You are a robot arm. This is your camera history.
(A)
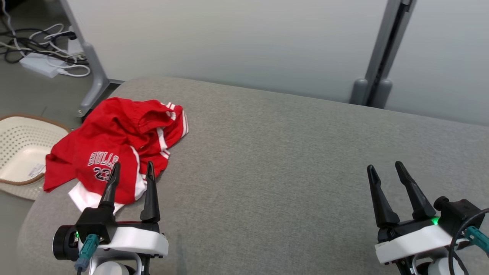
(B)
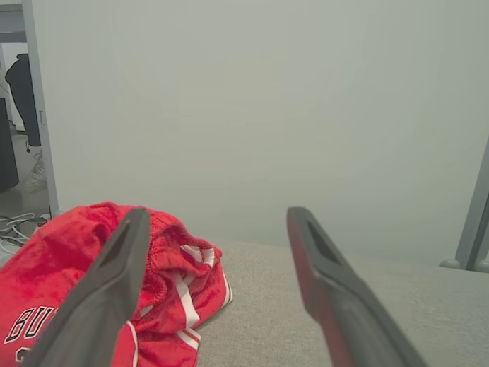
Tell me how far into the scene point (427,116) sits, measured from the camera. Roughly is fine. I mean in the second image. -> Its depth is about 27 inches.
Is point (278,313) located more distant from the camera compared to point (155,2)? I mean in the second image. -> no
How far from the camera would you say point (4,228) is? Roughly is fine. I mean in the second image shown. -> Roughly 55 inches.
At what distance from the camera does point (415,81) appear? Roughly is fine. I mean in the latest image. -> Point (415,81) sits about 26 inches away.
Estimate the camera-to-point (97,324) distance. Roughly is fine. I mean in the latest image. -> Its depth is about 3 inches.
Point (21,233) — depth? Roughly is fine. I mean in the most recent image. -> Around 53 inches.
